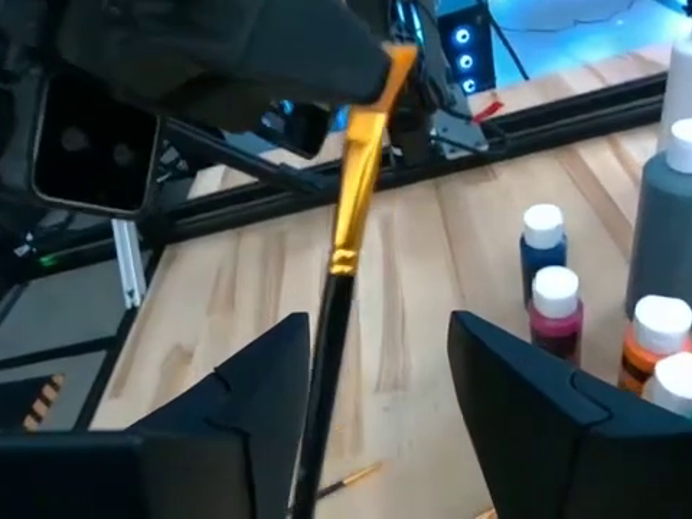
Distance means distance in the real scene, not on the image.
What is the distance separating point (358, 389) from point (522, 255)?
0.17 meters

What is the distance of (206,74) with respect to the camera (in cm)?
12.6

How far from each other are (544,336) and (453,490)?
120mm

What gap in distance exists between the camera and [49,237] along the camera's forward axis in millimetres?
708

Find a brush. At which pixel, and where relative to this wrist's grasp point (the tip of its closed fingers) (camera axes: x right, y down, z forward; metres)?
(352, 231), offset (-0.009, -0.024, 0.001)

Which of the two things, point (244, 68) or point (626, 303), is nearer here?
point (244, 68)

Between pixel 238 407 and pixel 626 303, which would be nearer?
pixel 238 407

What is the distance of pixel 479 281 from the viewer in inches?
17.26

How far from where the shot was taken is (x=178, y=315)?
53.5 centimetres

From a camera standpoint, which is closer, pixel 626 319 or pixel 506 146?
pixel 626 319

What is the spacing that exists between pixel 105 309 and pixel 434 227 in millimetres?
419

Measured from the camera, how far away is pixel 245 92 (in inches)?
5.48

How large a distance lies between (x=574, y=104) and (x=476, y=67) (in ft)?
5.80

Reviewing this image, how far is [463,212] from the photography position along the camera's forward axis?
20.30 inches

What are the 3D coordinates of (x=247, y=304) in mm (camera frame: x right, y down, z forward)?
(-107, 49, 513)

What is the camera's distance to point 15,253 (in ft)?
2.21

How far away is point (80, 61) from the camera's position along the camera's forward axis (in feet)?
0.37

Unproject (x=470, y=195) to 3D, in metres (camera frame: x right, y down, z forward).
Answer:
(0.141, -0.073, 0.532)
